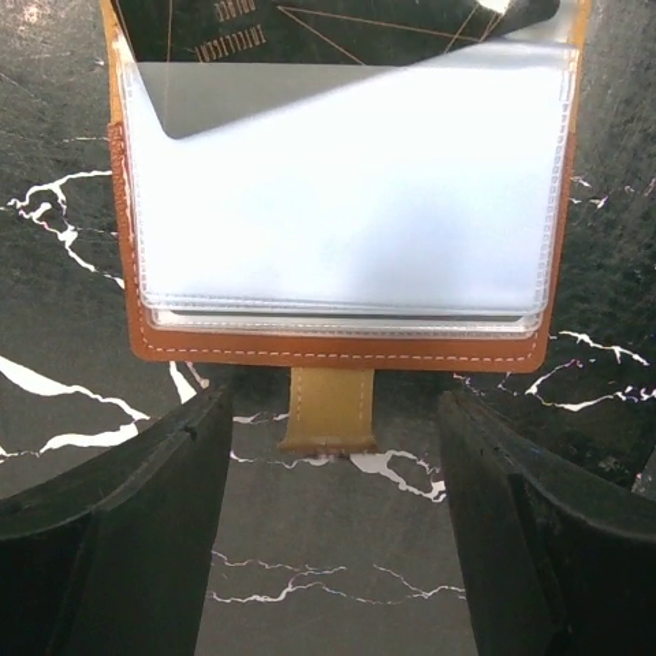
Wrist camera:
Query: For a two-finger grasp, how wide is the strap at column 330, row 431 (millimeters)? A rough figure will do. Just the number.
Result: 21
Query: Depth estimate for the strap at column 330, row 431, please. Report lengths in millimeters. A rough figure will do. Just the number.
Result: 149
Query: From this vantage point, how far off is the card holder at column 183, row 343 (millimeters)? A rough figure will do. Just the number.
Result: 140
